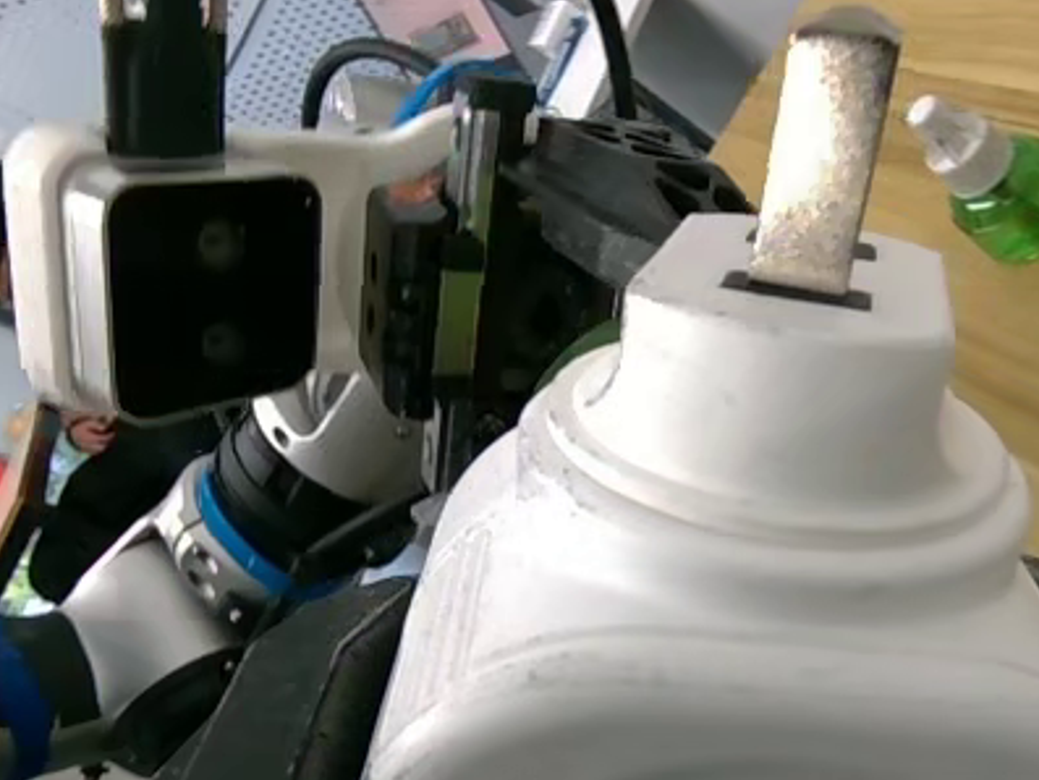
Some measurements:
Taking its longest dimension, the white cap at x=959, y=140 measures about 4.4 cm.
